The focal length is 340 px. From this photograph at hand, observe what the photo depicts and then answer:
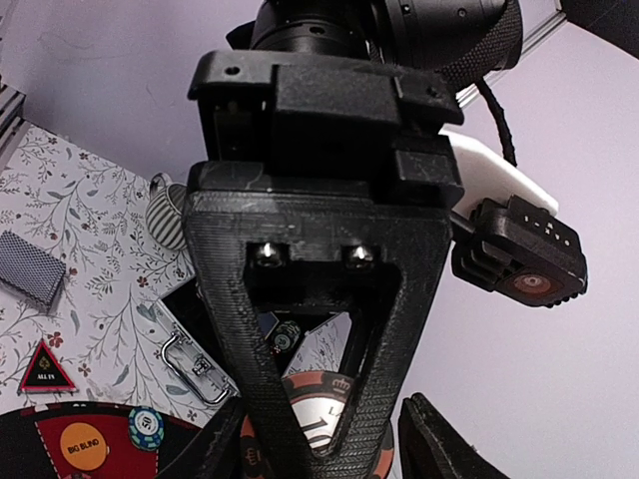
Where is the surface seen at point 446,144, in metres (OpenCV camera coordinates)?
(0.031, -0.023, 0.077)

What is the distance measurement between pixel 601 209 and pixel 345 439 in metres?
0.648

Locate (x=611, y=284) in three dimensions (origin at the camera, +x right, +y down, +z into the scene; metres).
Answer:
(0.488, 0.080, 0.423)

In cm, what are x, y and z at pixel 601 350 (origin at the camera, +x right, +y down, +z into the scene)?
(45.7, 18.4, 40.1)

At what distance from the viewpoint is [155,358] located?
0.368 meters

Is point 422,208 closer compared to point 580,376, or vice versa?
point 422,208

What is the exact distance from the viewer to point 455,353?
1.863ft

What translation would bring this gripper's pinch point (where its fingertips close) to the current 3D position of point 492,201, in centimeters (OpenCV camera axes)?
(6.0, -6.5, 1.7)

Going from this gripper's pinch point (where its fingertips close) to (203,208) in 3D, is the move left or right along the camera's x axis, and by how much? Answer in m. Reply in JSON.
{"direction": "left", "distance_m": 0.027}

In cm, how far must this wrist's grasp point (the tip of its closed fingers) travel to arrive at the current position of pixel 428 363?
57.1

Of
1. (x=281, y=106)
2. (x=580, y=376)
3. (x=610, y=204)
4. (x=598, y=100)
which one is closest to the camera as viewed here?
(x=281, y=106)

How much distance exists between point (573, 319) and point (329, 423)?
574 millimetres

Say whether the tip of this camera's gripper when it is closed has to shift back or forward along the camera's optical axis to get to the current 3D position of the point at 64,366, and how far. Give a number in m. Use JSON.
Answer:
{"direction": "forward", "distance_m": 0.175}

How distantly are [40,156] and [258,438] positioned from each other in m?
0.550

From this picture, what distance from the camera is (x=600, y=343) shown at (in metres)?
0.405

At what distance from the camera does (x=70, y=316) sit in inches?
12.14

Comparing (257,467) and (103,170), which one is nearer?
(257,467)

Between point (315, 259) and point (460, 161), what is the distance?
0.063 metres

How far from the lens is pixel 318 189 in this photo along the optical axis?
0.076m

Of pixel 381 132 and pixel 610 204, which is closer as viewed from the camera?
pixel 381 132

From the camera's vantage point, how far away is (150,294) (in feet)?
1.401

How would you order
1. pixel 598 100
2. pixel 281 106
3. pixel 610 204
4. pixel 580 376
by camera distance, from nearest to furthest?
pixel 281 106
pixel 580 376
pixel 610 204
pixel 598 100

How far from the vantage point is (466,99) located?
0.718 m

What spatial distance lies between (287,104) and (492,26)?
10.7 centimetres

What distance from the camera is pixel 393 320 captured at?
0.075m

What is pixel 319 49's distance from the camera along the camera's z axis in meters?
0.106

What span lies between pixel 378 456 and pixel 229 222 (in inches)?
2.63
